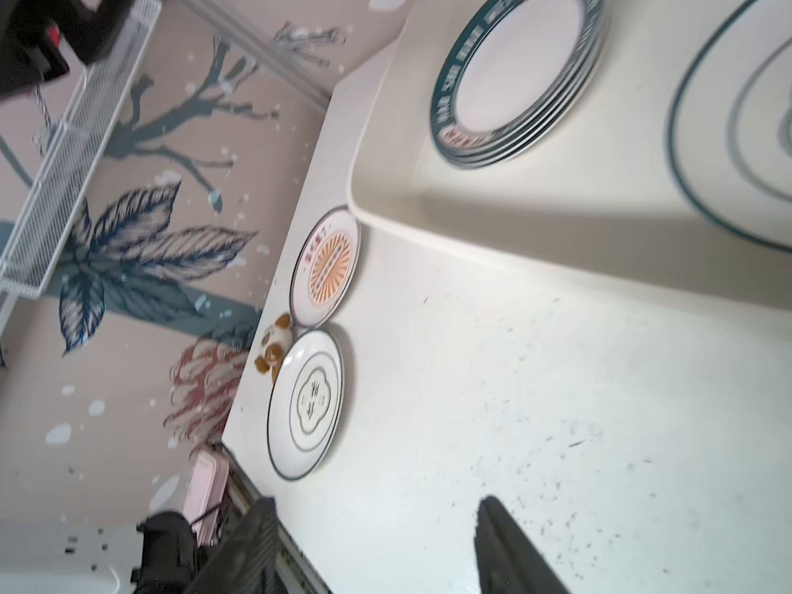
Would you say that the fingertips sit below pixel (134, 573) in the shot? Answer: no
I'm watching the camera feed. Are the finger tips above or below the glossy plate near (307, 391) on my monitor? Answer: below
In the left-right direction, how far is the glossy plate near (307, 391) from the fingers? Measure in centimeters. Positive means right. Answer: -8.6
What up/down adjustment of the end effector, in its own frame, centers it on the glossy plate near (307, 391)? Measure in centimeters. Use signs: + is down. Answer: 24.9
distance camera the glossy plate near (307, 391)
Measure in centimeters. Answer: 51.3
